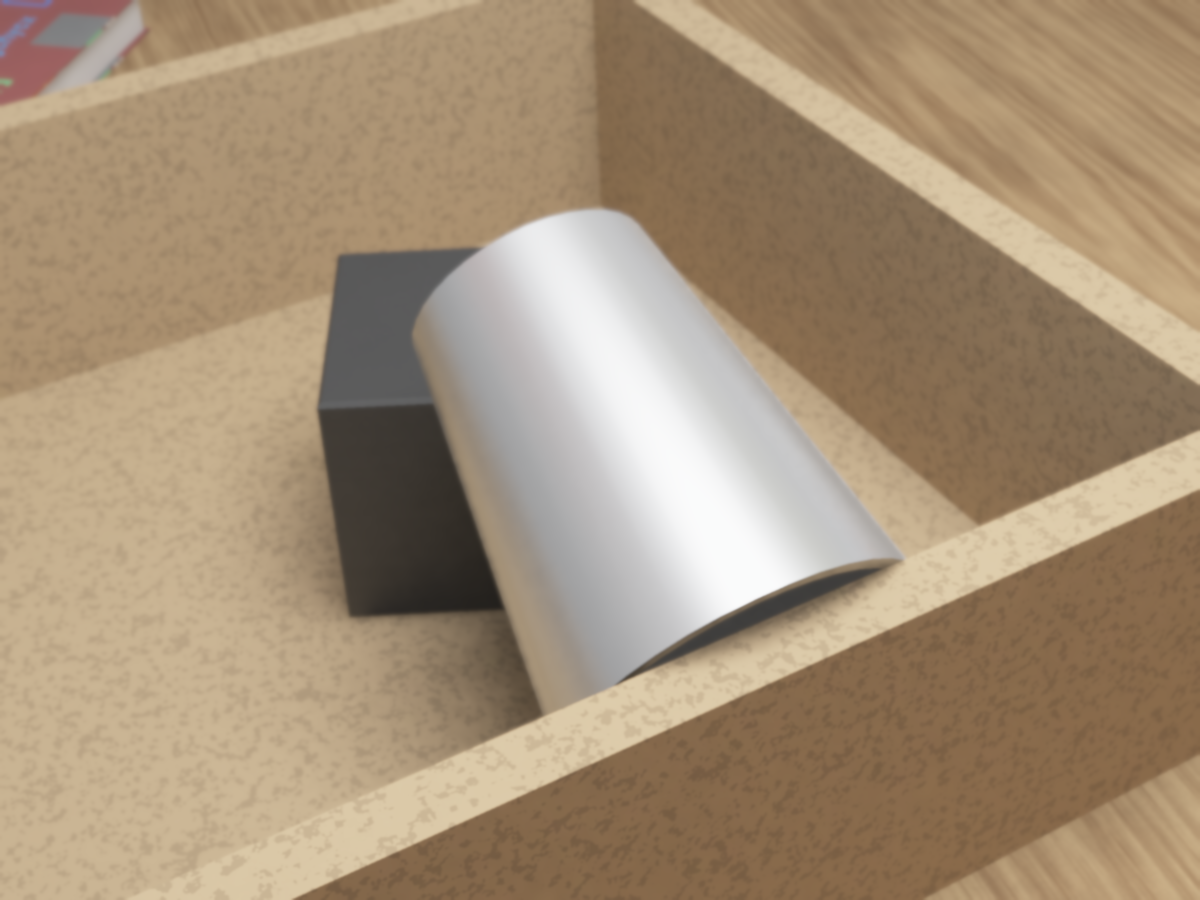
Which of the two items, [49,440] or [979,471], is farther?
[49,440]

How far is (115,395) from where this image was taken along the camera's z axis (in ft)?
1.57

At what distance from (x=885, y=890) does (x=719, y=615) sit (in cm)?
8.2

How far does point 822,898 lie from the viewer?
330 millimetres

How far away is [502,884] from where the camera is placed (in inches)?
11.08

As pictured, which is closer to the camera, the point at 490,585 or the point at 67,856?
the point at 67,856

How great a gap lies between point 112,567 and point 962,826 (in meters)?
0.20

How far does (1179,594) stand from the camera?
338mm

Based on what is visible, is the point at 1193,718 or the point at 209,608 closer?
the point at 1193,718

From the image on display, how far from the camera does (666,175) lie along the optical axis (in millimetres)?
505

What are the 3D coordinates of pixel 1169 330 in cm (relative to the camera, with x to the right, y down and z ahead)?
(10.9, -2.3, 36.1)

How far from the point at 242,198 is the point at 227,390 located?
5.0 centimetres

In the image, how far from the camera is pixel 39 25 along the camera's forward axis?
2.066 feet

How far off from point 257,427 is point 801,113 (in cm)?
15.4

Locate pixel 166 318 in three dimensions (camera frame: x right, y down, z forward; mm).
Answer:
(-114, -34, 493)

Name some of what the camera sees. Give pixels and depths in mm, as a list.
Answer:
- cup [625, 458]: 305 mm

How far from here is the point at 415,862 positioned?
0.881 feet

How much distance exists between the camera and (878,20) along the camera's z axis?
2.122 feet
